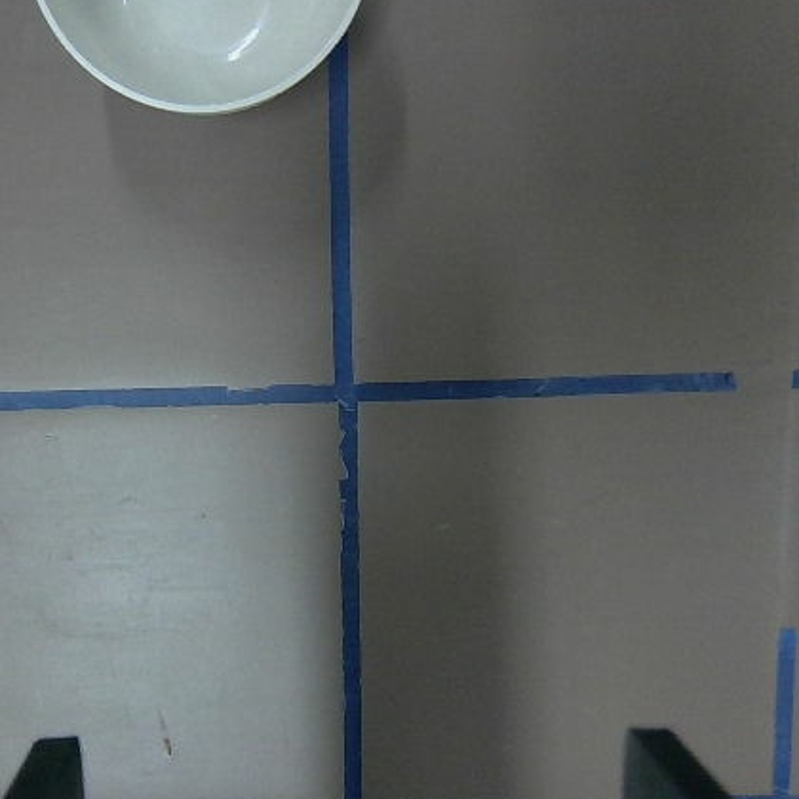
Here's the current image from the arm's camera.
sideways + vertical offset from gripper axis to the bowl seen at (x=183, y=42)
Left by 6.4 cm / up by 22.3 cm

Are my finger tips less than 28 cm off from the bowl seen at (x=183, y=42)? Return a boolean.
False

